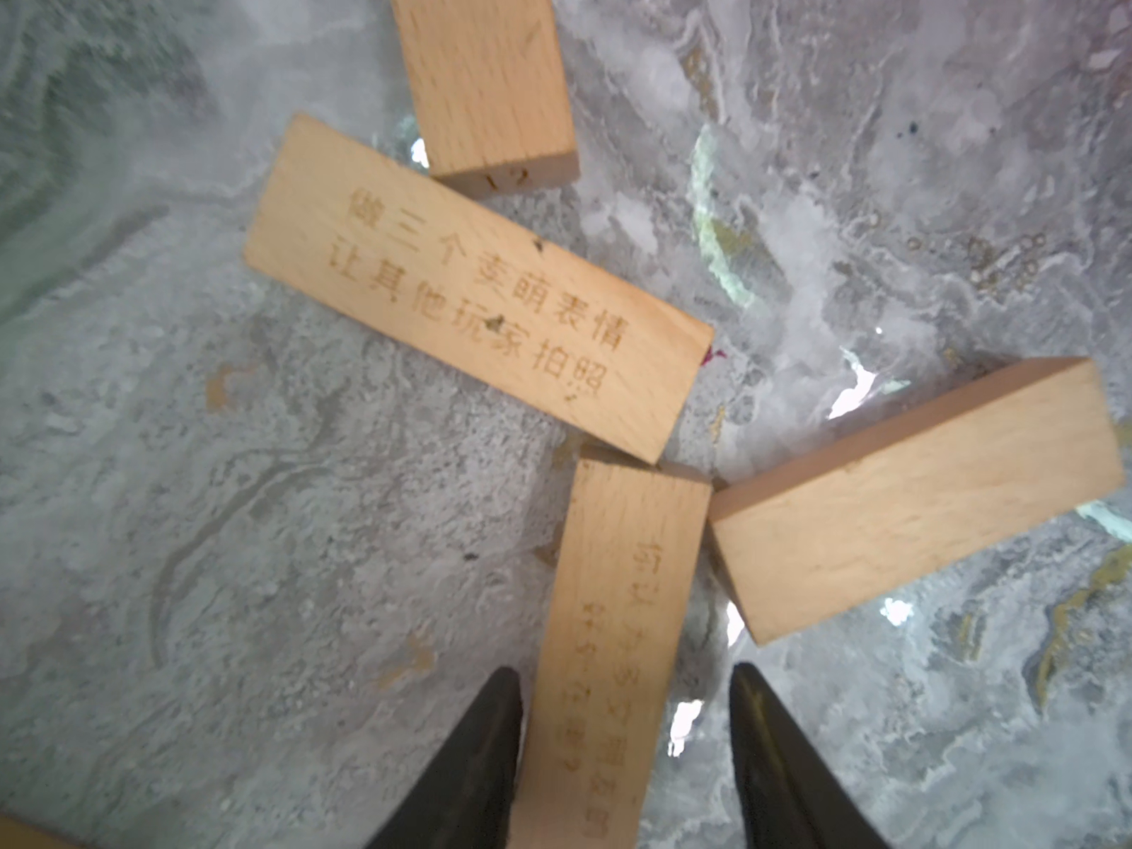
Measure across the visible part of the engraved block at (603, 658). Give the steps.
True size ≈ 2.5 cm
Opposite edges: (541, 645), (672, 673)
Size in pixels = √((672 − 541)² + (673 − 645)²) = 134 px
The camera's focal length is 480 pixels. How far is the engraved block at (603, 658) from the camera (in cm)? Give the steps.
Depth = focal length × true size ÷ size in pixels = 480 × 2.5 ÷ 134 = 9.0 cm
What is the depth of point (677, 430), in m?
0.098
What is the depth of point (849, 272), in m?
0.096
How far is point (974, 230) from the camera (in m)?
0.097
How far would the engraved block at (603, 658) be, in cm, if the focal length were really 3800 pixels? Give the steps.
Depth = focal length × true size ÷ size in pixels = 3800 × 2.5 ÷ 134 = 70.9 cm
